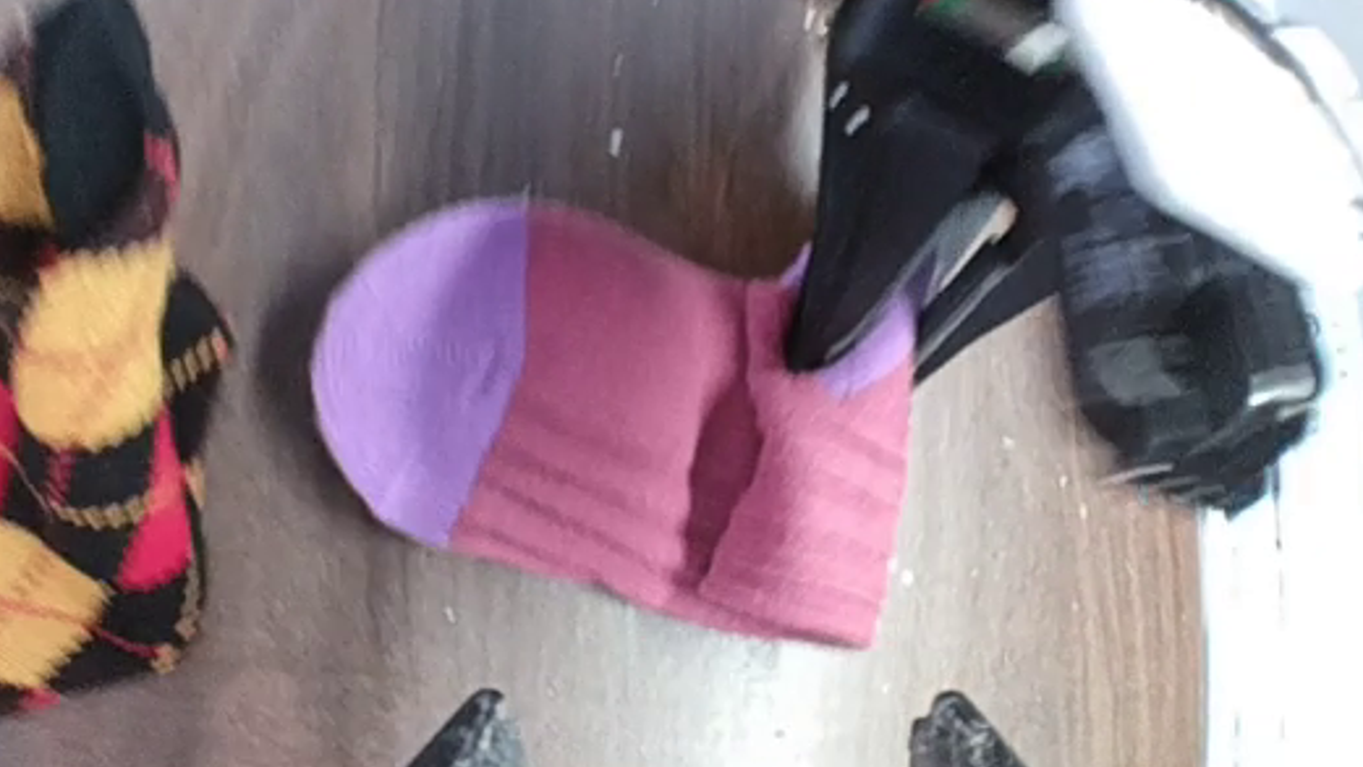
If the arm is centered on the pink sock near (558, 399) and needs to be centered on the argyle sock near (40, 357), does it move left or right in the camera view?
Left.
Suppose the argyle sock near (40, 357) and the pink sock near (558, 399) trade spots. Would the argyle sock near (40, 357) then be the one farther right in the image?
Yes.
